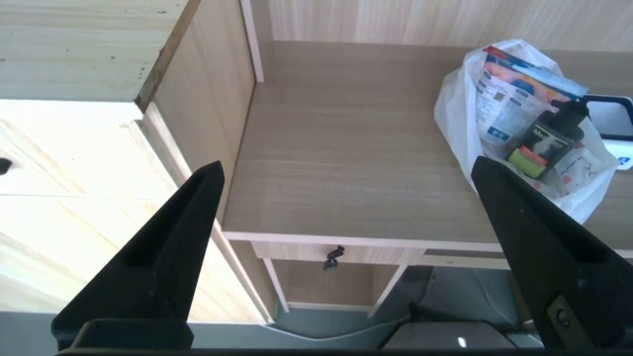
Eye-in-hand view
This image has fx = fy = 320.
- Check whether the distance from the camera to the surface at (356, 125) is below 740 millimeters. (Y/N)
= Y.
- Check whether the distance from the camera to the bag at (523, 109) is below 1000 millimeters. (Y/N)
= Y.
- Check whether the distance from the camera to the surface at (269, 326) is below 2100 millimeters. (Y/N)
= Y.
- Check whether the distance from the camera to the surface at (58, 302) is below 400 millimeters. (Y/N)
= N.
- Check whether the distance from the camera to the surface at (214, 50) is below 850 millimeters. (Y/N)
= Y.
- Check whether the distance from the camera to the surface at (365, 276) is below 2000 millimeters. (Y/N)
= Y.
